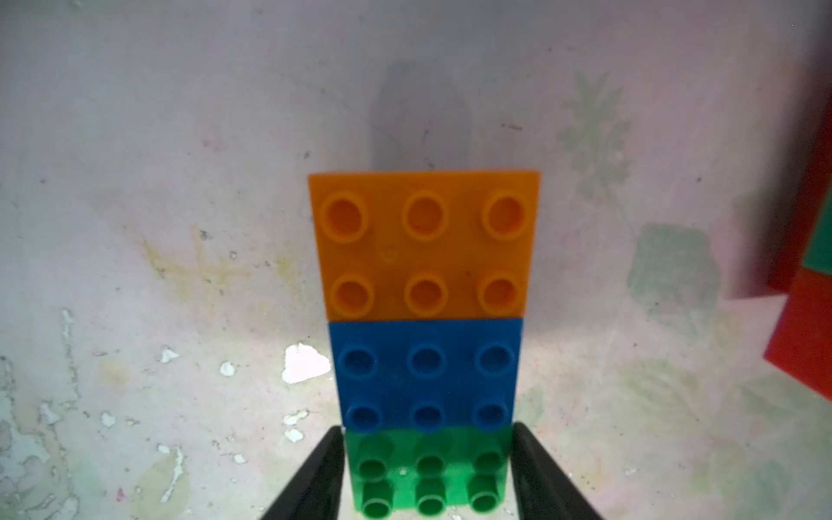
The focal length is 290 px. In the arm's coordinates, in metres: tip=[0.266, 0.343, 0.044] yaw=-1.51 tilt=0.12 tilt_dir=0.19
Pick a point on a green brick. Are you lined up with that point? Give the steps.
Green brick: pixel (430, 473)
Going straight down, the gripper lands at: (421, 436)
Error right in the image ≈ 0.003 m
Error up in the image ≈ -0.005 m
Image right, in the arm's axes = (cos(yaw), sin(yaw)) = (cos(-1.51), sin(-1.51)) = (0.061, -0.998)
Image up, in the arm's axes = (-sin(yaw), cos(yaw)) = (0.998, 0.061)
Move = error right × image right + error up × image up = 0.003 × (0.061, -0.998) + (-0.005) × (0.998, 0.061) = (-0.005, -0.003) m
Target = tip + move = (0.266, 0.343) + (-0.005, -0.003) = (0.261, 0.340) m
Distance to move = √((-0.005)² + (-0.003)²) = 0.006 m
Lined up (within 0.02 m)? 0.006 < 0.02, so yes
